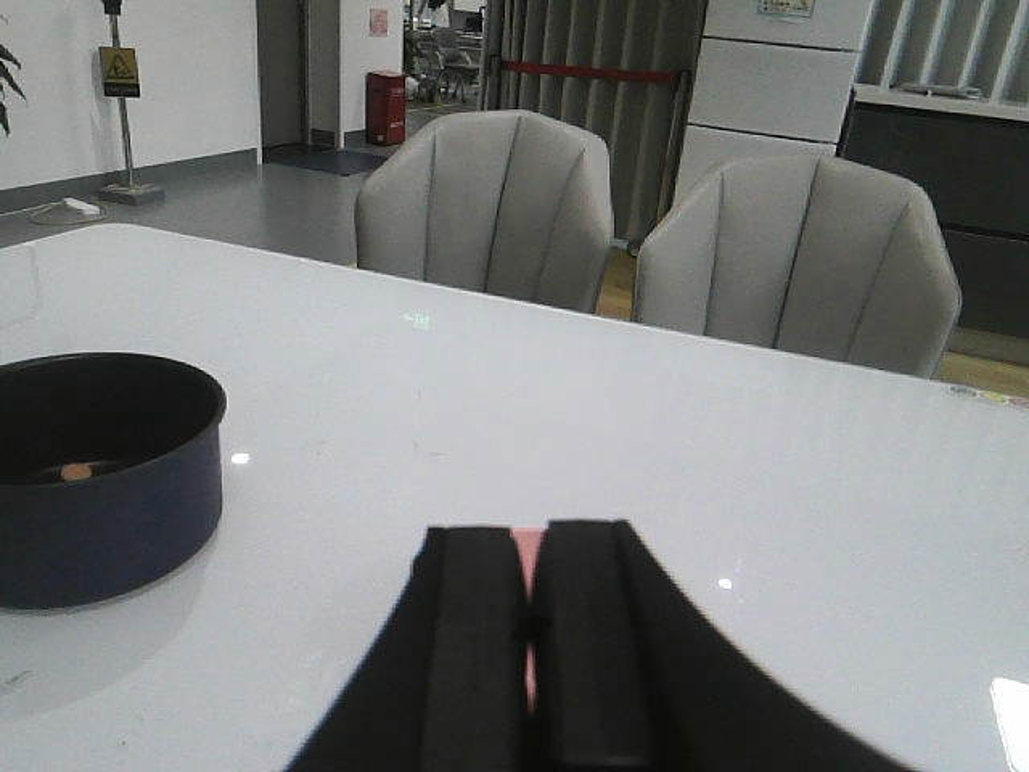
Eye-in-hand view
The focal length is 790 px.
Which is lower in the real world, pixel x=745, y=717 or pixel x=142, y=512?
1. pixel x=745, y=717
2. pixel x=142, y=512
2. pixel x=142, y=512
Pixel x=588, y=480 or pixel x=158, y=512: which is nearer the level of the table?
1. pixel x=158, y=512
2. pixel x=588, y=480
2. pixel x=588, y=480
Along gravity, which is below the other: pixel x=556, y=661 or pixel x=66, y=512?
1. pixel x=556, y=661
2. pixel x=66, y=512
2. pixel x=66, y=512
